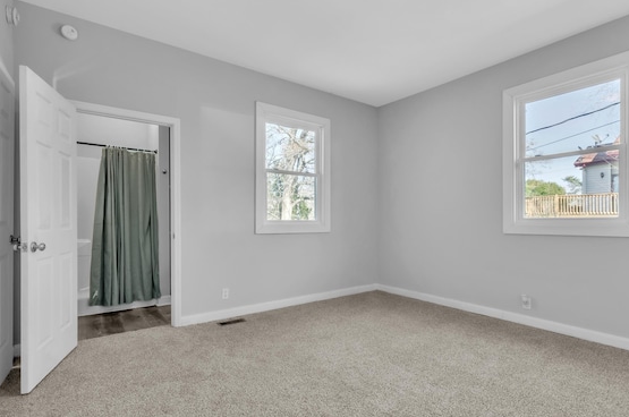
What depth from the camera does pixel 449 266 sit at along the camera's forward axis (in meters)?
4.22

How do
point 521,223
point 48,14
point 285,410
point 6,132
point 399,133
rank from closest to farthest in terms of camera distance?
point 285,410 < point 6,132 < point 48,14 < point 521,223 < point 399,133

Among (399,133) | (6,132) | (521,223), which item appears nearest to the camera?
(6,132)

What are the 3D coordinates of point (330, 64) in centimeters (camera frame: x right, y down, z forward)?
(17, -155, 384)

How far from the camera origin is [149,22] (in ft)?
10.1

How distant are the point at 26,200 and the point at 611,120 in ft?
14.4

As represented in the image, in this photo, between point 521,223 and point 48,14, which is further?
point 521,223

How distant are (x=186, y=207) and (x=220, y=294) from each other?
97 centimetres

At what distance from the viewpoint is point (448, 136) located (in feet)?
14.0

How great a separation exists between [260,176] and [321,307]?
1.69m

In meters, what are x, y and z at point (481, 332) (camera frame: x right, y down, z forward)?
(1.53, 1.14, 3.23)

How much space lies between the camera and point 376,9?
2.87m

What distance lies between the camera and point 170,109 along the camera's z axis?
3.46 meters

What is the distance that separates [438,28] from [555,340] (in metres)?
2.88

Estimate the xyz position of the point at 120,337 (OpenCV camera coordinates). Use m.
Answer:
(-1.72, 1.15, 3.15)

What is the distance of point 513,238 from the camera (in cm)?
360

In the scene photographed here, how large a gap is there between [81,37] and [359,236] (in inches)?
147

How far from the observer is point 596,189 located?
10.0ft

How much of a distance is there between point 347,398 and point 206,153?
2656 millimetres

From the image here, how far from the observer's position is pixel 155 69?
3402 millimetres

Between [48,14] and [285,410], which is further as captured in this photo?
[48,14]

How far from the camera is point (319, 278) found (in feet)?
15.0

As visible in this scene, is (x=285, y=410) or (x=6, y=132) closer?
(x=285, y=410)
